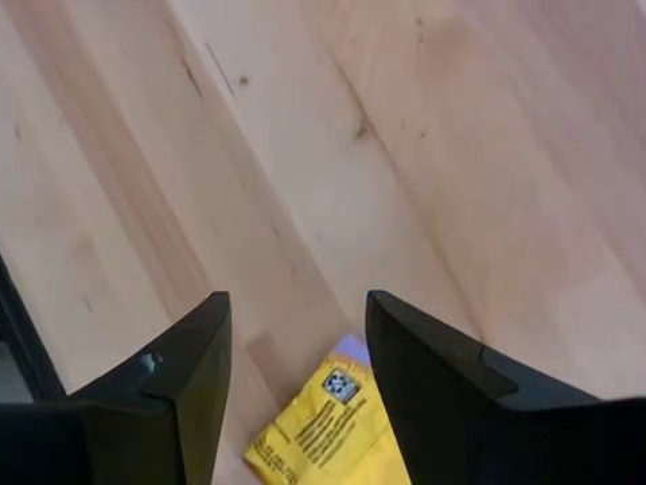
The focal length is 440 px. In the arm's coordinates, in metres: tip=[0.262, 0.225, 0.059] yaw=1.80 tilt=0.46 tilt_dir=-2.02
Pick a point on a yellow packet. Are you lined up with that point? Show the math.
Yellow packet: at (326, 443)
Spot straight below the gripper: (356, 276)
Gap right in the picture ≈ -0.008 m
Gap up in the picture ≈ -0.063 m
Picture right, in the arm's axes = (cos(yaw), sin(yaw)) = (cos(1.80), sin(1.80)) = (-0.227, 0.974)
Picture up, in the arm's axes = (-sin(yaw), cos(yaw)) = (-0.974, -0.227)
Move = gap right × picture right + gap up × picture up = -0.008 × (-0.227, 0.974) + (-0.063) × (-0.974, -0.227) = (0.063, 0.007) m
Target = tip + move = (0.262, 0.225) + (0.063, 0.007) = (0.325, 0.232) m
Length of the move = √(0.063² + 0.007²) = 0.063 m
Lined up (within 0.02 m)? 0.063 ≥ 0.02, so no
